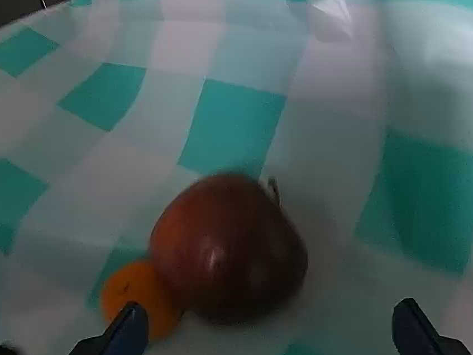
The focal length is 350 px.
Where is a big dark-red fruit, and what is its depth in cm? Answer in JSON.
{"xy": [225, 245], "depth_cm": 11.9}
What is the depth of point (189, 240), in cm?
12.2
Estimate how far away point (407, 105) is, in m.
0.14
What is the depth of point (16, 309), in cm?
16.6
